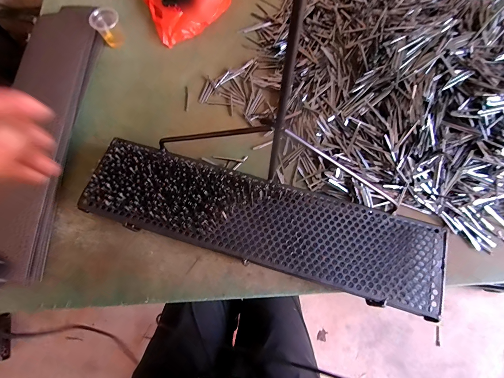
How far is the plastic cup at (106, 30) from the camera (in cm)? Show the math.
Endpoints: (94, 9), (123, 41)
Physical size ≈ 10.4 cm
Size in pixels = √((123 − 94)² + (41 − 9)²) = 43 px
Focal length ≈ 260 px
Depth = focal length × physical size ÷ size in pixels = 260 × 10.4 ÷ 43 = 62.9 cm
